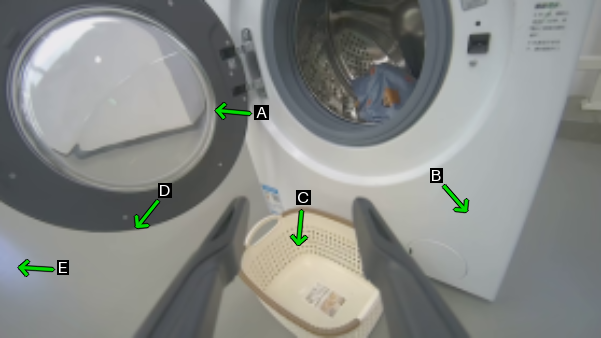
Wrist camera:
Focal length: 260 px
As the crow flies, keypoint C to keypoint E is 0.932 meters.
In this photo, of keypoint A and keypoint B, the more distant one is keypoint A.
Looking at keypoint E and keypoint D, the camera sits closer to keypoint D.
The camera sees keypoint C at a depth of 0.641 meters.
